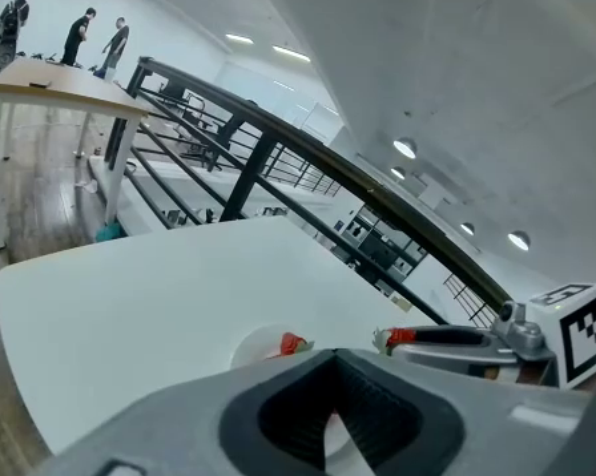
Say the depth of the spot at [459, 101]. Around 2480 millimetres.
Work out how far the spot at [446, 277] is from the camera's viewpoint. I'd say 6016 millimetres.
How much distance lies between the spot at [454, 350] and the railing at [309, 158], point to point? 685 millimetres or so.
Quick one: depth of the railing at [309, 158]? Maybe 686 millimetres.
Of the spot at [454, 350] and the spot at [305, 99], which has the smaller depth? Pretty sure it's the spot at [454, 350].
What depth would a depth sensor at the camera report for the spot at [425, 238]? Around 559 millimetres.
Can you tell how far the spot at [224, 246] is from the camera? Roughly 341 millimetres.
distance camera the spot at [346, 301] Depth: 407 millimetres.
